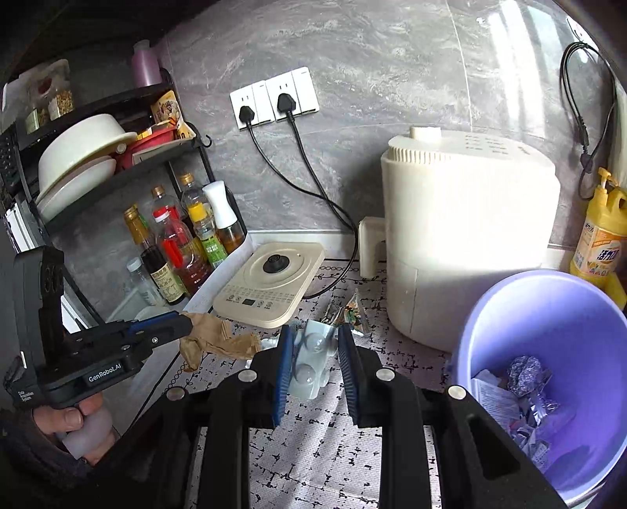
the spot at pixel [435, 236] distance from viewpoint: 20.0 centimeters
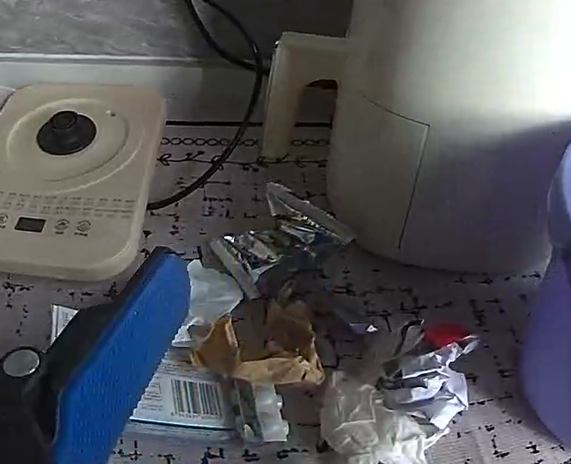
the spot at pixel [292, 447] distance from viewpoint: 30.4 centimeters
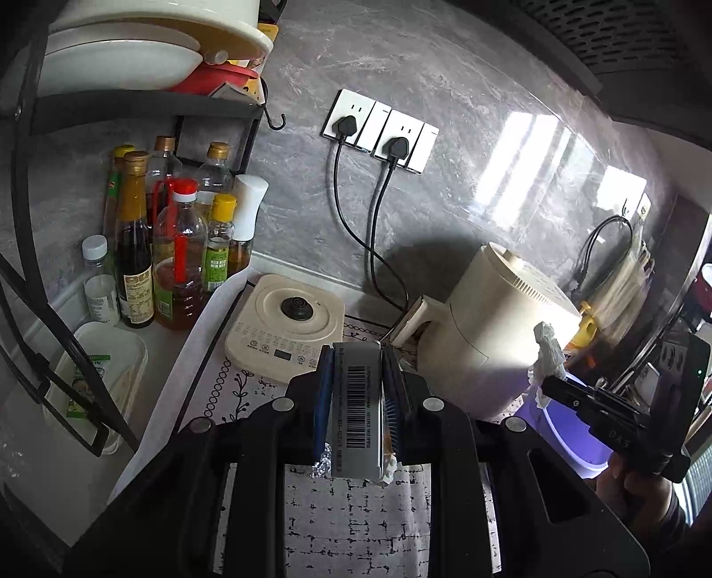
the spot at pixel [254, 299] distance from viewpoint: 44.0 centimeters
